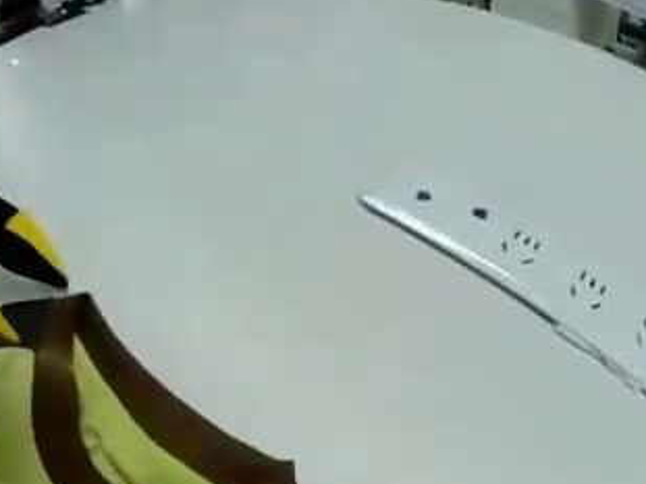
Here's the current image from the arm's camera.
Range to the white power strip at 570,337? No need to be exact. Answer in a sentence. The depth of the white power strip at 570,337 is 0.17 m.
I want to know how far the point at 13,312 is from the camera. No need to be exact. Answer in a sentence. The depth of the point at 13,312 is 0.17 m.
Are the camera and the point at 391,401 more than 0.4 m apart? nope
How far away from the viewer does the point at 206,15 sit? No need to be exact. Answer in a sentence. By my estimate, the point at 206,15 is 0.70 m from the camera.
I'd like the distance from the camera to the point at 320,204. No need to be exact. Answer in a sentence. The point at 320,204 appears at a camera distance of 0.25 m.
